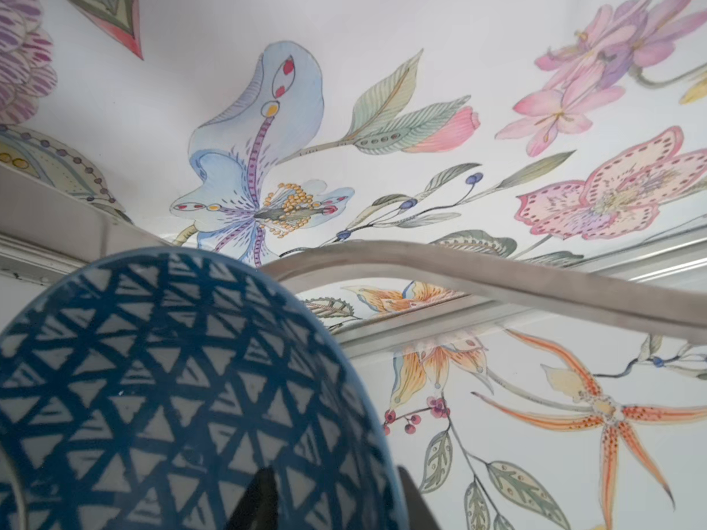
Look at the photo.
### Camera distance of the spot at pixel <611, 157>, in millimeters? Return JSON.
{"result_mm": 284}

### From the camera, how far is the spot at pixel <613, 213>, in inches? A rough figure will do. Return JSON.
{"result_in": 14}

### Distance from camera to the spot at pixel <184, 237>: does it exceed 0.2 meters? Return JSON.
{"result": true}

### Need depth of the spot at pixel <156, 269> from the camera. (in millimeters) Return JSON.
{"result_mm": 104}

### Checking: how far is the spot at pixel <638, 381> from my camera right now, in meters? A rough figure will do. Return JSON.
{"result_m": 0.43}

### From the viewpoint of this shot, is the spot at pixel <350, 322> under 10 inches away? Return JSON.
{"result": false}

